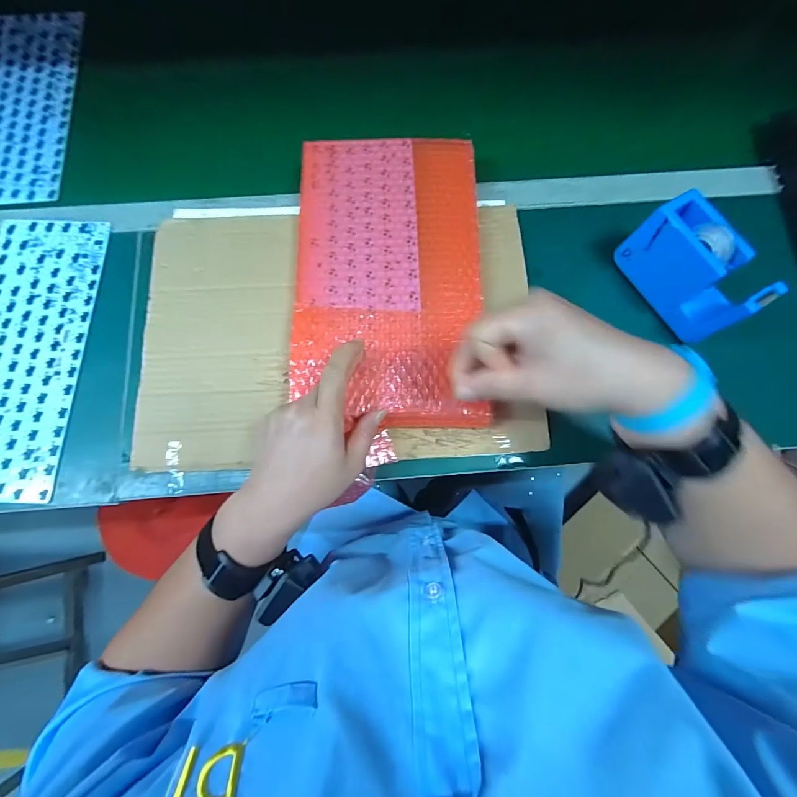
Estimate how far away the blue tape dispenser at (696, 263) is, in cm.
37.1
